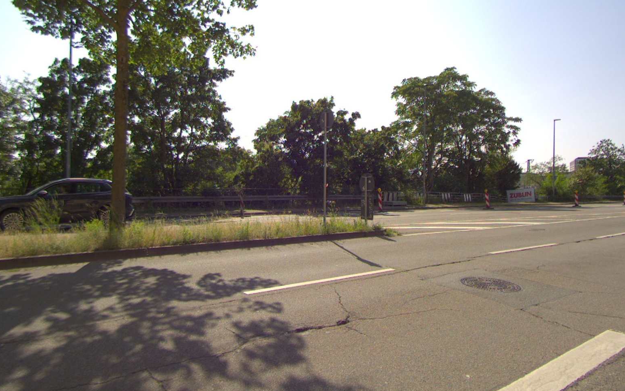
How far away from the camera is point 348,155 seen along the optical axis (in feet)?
103

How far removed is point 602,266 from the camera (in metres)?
7.35

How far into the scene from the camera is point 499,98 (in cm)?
4623

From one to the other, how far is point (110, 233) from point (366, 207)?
712 cm

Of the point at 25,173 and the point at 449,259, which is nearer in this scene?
the point at 449,259

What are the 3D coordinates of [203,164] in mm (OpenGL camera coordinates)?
(-6781, 1832, -24372)

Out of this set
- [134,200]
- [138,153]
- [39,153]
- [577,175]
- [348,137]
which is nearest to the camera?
[134,200]

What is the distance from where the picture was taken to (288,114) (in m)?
27.7

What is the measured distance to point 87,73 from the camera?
19410 millimetres

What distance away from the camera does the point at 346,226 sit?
425 inches

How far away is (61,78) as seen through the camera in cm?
1905

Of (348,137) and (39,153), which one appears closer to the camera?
(39,153)

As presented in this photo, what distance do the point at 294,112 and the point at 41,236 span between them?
23.4 meters

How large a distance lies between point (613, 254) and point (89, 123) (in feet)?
70.7

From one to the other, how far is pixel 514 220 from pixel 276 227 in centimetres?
1026

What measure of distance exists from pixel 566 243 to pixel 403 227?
4000 millimetres

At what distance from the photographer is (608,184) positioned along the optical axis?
67.6 meters

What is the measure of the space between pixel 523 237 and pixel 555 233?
1887mm

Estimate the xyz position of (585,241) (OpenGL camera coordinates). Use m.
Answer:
(6.83, -1.11, -10.40)

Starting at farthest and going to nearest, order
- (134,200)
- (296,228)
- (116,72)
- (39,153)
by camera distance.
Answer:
(39,153)
(134,200)
(296,228)
(116,72)

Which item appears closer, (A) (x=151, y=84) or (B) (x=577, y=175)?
(A) (x=151, y=84)

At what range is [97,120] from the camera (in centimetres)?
2322

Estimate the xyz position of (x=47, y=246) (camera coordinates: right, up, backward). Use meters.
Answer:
(-4.59, -0.85, -6.72)
